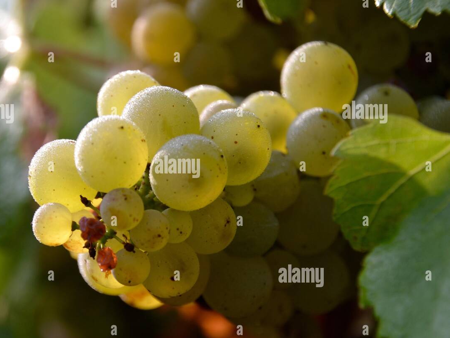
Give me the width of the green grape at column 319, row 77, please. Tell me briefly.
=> Close to 13mm.
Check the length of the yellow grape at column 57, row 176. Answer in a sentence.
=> It measures roughly 13mm.
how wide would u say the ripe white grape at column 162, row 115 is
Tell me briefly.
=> 13mm, roughly.
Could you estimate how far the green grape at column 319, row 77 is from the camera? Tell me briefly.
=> Approximately 176mm.
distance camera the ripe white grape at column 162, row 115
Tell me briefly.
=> About 159mm.
